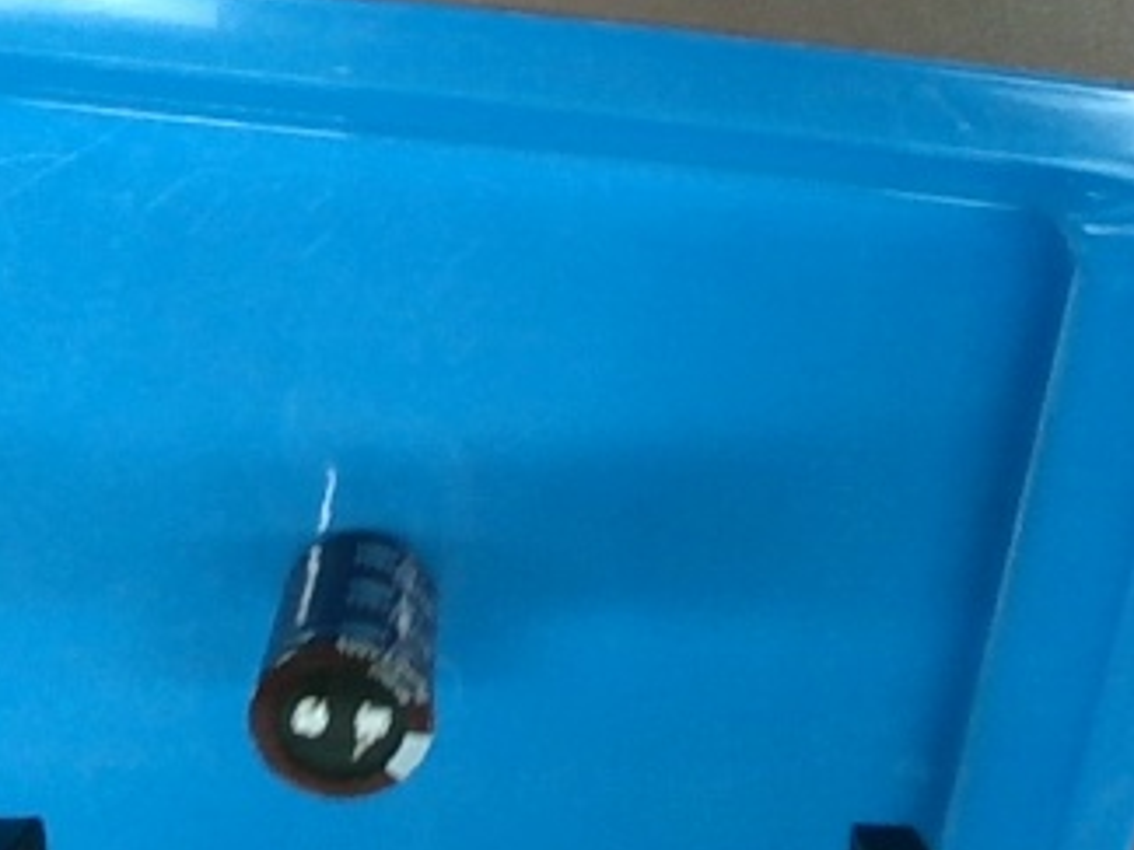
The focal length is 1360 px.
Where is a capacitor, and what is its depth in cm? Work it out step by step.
Position in the image: (348, 666)
Opposite edges: (264, 661), (435, 661)
Size in pixels = 435 - 264 = 171 px
Physical size ~ 2.9 cm
Distance from the camera = focal length * physical size / size in pixels = 1360 * 2.9 / 171 = 23.1 cm
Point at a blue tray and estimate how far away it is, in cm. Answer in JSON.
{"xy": [729, 414], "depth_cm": 26.1}
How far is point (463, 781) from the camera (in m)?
0.28
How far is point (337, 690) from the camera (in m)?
0.22
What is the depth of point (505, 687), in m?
0.28
